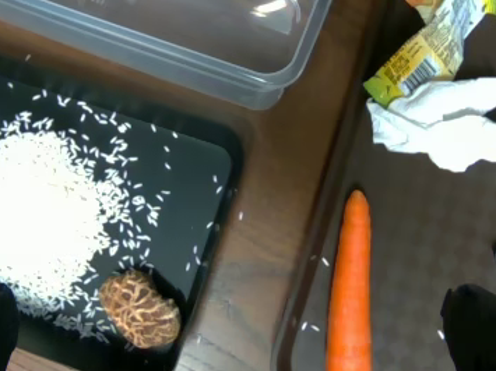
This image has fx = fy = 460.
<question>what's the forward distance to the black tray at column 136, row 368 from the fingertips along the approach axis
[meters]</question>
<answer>Approx. 0.15 m.</answer>
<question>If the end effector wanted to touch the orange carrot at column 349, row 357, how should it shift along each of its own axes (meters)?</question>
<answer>It's 0.08 m right, 0.19 m down and 0.14 m forward in the gripper's frame.</answer>
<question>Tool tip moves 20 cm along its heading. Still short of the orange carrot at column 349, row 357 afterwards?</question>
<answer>no</answer>
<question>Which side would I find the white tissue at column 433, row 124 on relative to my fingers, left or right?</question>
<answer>Right, that's it.</answer>
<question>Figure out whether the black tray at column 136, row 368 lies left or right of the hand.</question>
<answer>Left, that's it.</answer>
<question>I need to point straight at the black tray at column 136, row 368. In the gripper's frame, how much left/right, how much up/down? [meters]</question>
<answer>The sideways and vertical offset from the gripper's axis to the black tray at column 136, row 368 is 0.07 m left and 0.21 m down.</answer>
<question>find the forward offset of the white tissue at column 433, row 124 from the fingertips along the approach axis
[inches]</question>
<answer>Around 9 in to go.</answer>
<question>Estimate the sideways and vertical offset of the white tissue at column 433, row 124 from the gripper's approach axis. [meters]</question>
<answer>The alignment correction needed for the white tissue at column 433, row 124 in gripper coordinates is 0.14 m right and 0.06 m down.</answer>
